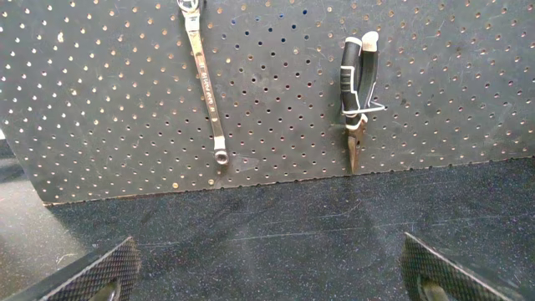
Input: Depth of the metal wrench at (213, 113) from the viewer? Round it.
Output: It's about 33 cm away.
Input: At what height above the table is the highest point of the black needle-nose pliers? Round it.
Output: It reaches 18 cm.
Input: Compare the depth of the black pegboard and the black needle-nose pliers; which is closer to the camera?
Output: That's the black needle-nose pliers.
